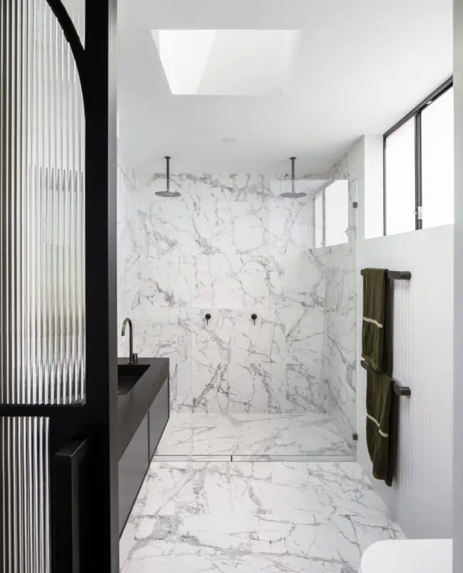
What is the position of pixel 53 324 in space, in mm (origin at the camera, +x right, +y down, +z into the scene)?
(-352, 75, 809)

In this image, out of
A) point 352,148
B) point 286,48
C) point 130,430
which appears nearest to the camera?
point 130,430

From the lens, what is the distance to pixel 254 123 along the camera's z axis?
262 centimetres

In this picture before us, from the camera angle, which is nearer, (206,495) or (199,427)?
(206,495)

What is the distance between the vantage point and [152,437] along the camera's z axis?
2.10 m

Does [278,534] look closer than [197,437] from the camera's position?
Yes

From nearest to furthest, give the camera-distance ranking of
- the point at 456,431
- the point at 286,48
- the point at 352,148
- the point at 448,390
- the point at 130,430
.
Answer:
the point at 456,431
the point at 130,430
the point at 448,390
the point at 286,48
the point at 352,148

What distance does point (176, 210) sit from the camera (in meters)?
3.57

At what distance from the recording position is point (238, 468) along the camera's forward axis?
2.94 meters

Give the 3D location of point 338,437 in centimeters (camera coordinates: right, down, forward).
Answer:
(83, 117, 318)

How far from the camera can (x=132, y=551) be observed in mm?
2059

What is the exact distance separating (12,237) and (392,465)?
7.58 ft

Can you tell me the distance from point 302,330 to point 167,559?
1895 mm

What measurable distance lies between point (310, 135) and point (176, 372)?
7.42 ft

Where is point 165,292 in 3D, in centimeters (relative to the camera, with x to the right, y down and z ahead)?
(-59, 6, 367)

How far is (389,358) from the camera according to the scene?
7.80 ft

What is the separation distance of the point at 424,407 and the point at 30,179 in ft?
6.42

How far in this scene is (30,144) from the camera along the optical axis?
0.81 metres

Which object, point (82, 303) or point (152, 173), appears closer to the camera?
point (82, 303)

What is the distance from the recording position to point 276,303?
11.3 ft

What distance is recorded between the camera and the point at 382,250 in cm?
251

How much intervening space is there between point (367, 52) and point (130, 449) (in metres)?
1.91

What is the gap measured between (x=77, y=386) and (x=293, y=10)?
1.48m
